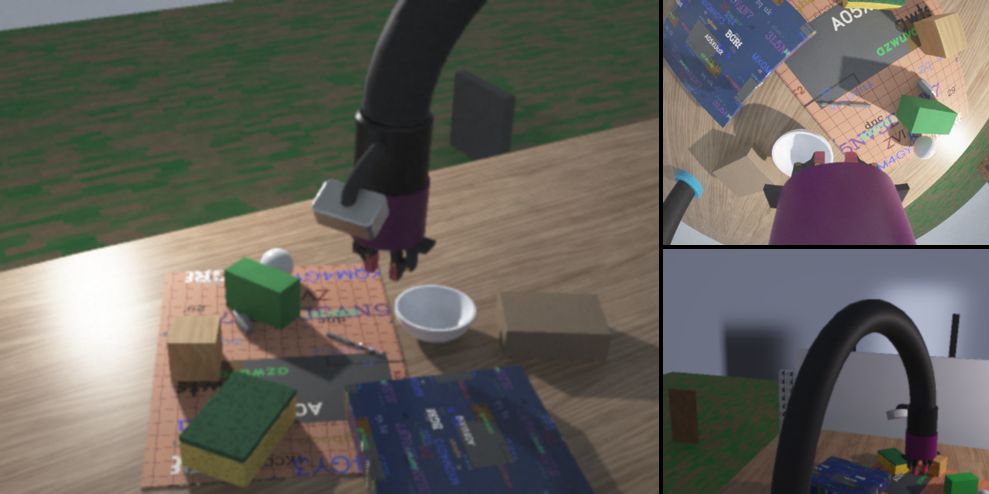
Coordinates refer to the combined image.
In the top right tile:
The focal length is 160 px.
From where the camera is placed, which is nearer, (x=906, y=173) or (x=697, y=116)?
(x=697, y=116)

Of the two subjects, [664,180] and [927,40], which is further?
[664,180]

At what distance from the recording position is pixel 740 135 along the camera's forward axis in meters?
0.230

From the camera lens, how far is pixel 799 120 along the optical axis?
222 millimetres

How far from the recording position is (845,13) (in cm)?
15.6

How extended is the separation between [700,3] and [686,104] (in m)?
0.174

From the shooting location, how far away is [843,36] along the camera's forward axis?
16.9 centimetres

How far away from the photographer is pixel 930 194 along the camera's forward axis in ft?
6.217

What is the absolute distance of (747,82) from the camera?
0.161 metres

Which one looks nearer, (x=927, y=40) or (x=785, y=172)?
(x=927, y=40)

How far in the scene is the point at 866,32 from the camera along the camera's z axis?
0.167 metres

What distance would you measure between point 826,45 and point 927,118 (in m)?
0.156

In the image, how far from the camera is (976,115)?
22.9 centimetres

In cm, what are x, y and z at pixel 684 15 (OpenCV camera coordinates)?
(-18.5, -14.1, 10.9)

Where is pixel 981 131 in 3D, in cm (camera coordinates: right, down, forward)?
(214.8, 12.8, 140.5)

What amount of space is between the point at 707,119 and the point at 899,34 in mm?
321

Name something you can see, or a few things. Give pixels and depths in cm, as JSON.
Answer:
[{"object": "ball", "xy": [924, 147], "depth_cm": 21.2}, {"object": "bowl", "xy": [798, 149], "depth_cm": 23.6}, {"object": "plug", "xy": [925, 87], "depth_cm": 18.9}, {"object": "box", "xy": [747, 171], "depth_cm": 22.0}, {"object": "block", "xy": [925, 116], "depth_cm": 16.7}, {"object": "cube", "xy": [941, 34], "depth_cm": 12.3}]

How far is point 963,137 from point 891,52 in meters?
0.262
